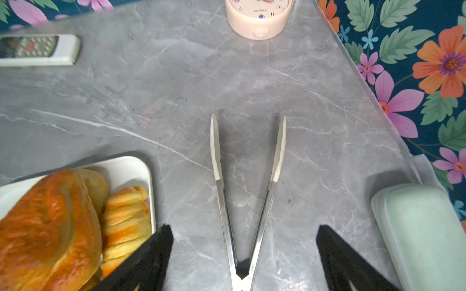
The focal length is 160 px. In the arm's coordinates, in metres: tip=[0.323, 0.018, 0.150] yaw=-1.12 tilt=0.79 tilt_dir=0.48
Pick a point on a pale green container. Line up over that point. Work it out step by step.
Pale green container: at (423, 234)
Going straight down, the gripper lands at: (243, 213)
Offset right in the image ≈ 0.203 m
Offset up in the image ≈ -0.018 m
Image right, in the arm's axes = (cos(yaw), sin(yaw)) = (cos(-1.12), sin(-1.12)) = (0.436, -0.900)
Image up, in the arm's axes = (-sin(yaw), cos(yaw)) = (0.900, 0.436)
Move = offset right × image right + offset up × image up = 0.203 × (0.436, -0.900) + (-0.018) × (0.900, 0.436) = (0.072, -0.191) m
New position = tip + move = (0.323, 0.018) + (0.072, -0.191) = (0.395, -0.173) m
Distance to move = √(0.072² + (-0.191)²) = 0.204 m
Lined up to begin with (within 0.02 m)? 0.204 ≥ 0.02, so no
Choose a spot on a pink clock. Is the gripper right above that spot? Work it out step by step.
Pink clock: at (260, 17)
Going straight down, the gripper lands at: (243, 213)
Offset right in the image ≈ 0.030 m
Offset up in the image ≈ 0.307 m
Image right, in the arm's axes = (cos(yaw), sin(yaw)) = (cos(-1.12), sin(-1.12)) = (0.436, -0.900)
Image up, in the arm's axes = (-sin(yaw), cos(yaw)) = (0.900, 0.436)
Move = offset right × image right + offset up × image up = 0.030 × (0.436, -0.900) + 0.307 × (0.900, 0.436) = (0.289, 0.107) m
New position = tip + move = (0.323, 0.018) + (0.289, 0.107) = (0.612, 0.125) m
Distance to move = √(0.289² + 0.107²) = 0.308 m
Lined up (within 0.02 m)? 0.308 ≥ 0.02, so no
